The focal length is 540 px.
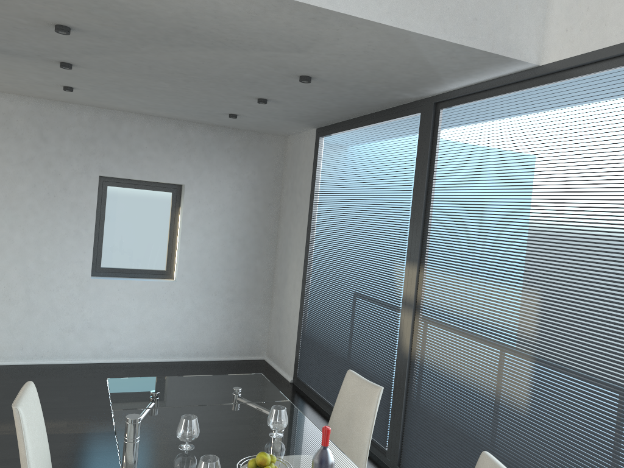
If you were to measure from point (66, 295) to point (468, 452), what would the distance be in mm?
4314

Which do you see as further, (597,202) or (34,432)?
(597,202)

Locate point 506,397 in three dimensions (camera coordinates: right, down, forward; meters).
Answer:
(1.07, 0.89, 2.96)

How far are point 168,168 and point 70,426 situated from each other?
9.41ft

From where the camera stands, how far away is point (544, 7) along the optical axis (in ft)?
9.52

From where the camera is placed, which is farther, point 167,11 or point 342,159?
point 342,159

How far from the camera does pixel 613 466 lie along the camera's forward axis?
2.36 meters

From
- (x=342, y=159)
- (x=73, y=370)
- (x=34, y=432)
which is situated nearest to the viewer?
(x=34, y=432)

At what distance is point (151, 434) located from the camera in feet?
7.92

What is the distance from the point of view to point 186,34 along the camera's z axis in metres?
2.95

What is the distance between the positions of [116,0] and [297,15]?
86cm

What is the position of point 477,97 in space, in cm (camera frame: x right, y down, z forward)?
(104, -86, 341)

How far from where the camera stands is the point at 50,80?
4487 mm

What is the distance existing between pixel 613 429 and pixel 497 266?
1017 mm

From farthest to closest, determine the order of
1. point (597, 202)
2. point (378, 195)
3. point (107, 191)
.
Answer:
point (107, 191) > point (378, 195) > point (597, 202)

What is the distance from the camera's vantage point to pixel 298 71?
3.50m

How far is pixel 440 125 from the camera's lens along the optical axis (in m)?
3.74

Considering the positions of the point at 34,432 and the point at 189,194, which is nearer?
the point at 34,432

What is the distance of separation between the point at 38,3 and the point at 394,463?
3626 mm

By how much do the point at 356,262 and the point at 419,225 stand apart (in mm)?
980

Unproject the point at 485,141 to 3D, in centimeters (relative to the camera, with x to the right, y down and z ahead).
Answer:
(106, -57, 331)

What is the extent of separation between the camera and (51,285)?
558 centimetres

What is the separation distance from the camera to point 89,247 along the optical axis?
5.70 metres
